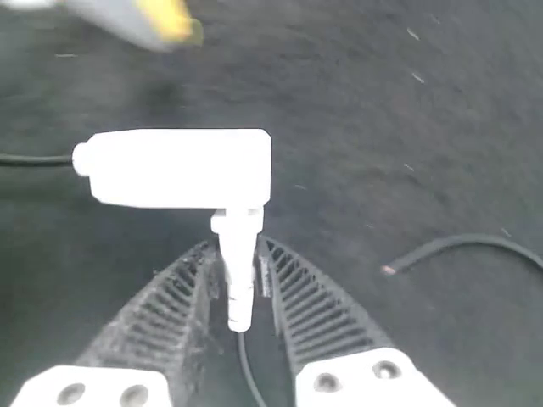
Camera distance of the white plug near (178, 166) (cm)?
about 10.6 cm

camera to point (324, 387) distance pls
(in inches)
about 3.0 in

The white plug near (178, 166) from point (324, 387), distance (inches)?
about 2.6 in

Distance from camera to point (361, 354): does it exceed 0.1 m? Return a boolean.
false

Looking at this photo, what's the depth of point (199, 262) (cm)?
about 11.3 cm

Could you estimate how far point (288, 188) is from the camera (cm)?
about 16.9 cm

